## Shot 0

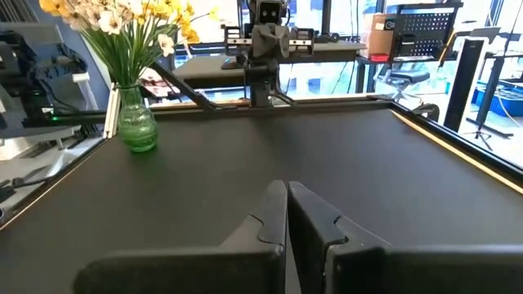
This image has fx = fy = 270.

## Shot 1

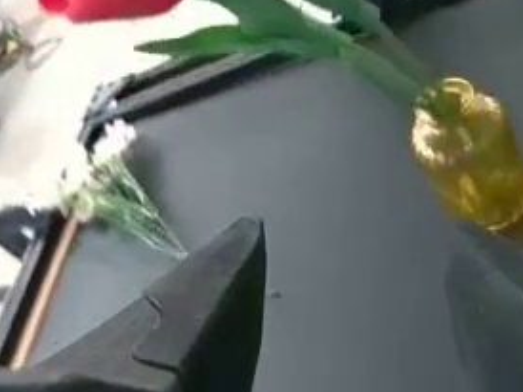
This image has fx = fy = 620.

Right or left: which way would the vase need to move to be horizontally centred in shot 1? Left.
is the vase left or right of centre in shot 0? Left.
